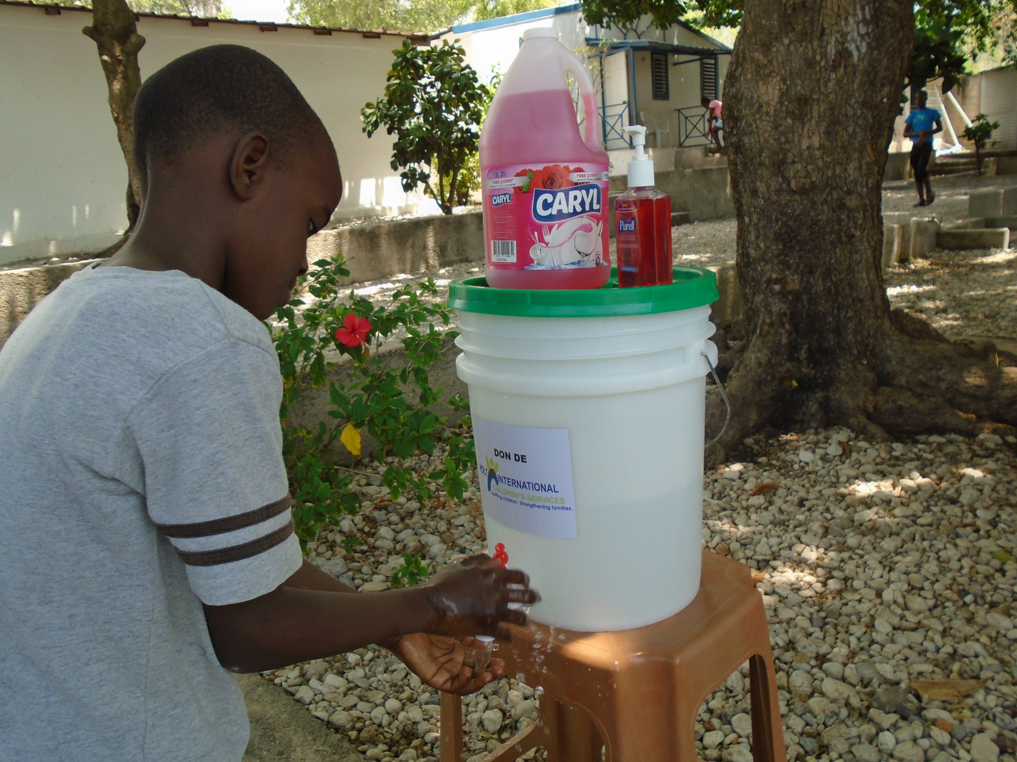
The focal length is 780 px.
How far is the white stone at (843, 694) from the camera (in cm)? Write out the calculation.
Edge pixels: (821, 684), (860, 702)
True size ≈ 11.1 cm
Size in the image = √((860 - 821)² + (702 - 684)²) = 43 px
Distance = focal length × true size / size in the image = 780 × 11.1 / 43 = 201.3 cm
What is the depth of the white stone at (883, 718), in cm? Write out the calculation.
Edge pixels: (868, 714), (896, 722)
True size ≈ 7.2 cm
Size in the image = √((896 - 868)² + (722 - 714)²) = 29 px
Distance = focal length × true size / size in the image = 780 × 7.2 / 29 = 193.7 cm
